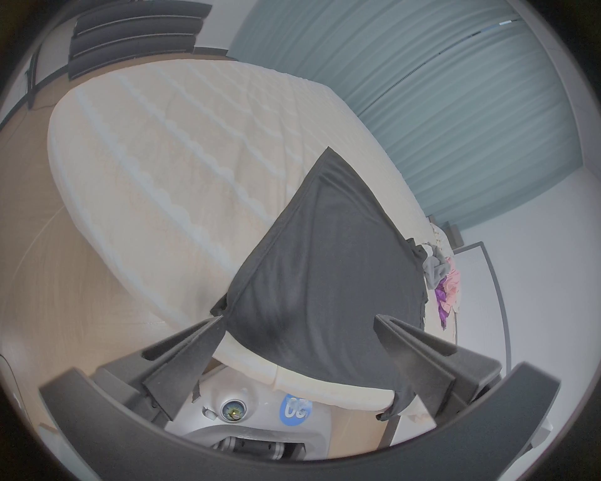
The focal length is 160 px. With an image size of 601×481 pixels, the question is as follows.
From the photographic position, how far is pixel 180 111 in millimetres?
168

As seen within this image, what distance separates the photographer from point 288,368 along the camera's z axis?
15.3 centimetres

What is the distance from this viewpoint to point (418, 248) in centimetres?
55.3

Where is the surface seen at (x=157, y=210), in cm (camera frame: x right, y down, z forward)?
(-14.0, -2.9, 12.7)

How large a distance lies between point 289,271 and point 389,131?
65.07 inches

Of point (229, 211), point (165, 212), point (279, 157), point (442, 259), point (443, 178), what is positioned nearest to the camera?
point (165, 212)

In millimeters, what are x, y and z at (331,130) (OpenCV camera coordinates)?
(105, -371, 481)

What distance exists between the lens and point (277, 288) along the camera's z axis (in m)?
0.18

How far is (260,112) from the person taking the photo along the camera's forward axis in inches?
11.14

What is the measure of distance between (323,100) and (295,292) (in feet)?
2.88

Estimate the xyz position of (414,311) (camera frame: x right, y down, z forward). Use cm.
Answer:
(34.4, 21.2, 40.2)

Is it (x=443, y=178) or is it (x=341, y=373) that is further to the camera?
(x=443, y=178)

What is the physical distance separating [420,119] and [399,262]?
146.4cm

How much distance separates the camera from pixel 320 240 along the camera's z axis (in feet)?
0.81

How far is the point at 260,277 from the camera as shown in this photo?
0.17 metres

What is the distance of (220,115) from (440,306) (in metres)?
1.10

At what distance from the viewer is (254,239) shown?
0.18 metres

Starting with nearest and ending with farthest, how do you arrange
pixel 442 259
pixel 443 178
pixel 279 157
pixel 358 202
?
pixel 279 157 < pixel 358 202 < pixel 442 259 < pixel 443 178

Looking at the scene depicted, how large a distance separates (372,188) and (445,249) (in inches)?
45.93

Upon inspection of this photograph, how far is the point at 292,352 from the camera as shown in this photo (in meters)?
0.16

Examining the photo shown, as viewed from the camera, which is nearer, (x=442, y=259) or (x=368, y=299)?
(x=368, y=299)

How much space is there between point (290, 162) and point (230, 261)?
204 mm

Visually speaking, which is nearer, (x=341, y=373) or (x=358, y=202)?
(x=341, y=373)
